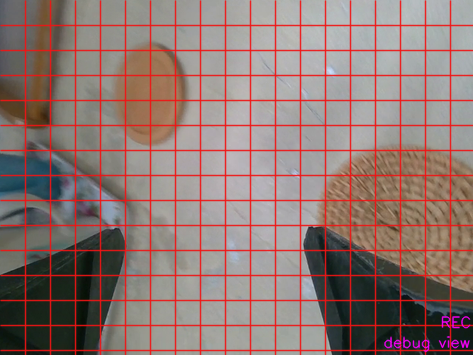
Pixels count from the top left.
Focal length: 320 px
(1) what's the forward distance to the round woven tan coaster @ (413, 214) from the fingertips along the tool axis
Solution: Roughly 2.7 centimeters ahead of the tips.
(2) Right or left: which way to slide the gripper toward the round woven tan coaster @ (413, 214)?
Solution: Right!
